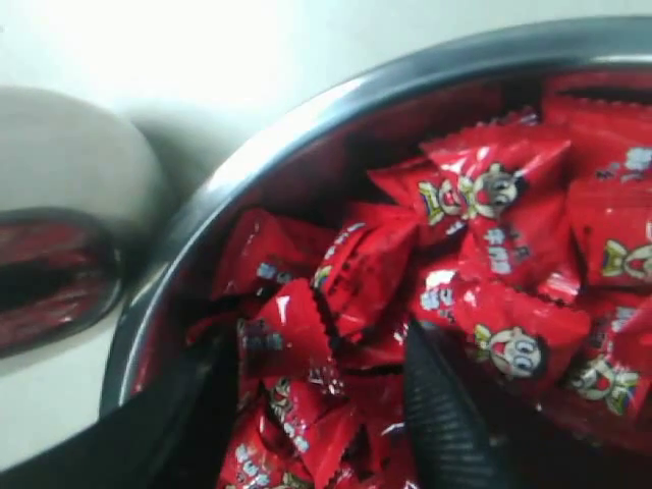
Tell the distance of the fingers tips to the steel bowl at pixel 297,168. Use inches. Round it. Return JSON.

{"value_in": 2}

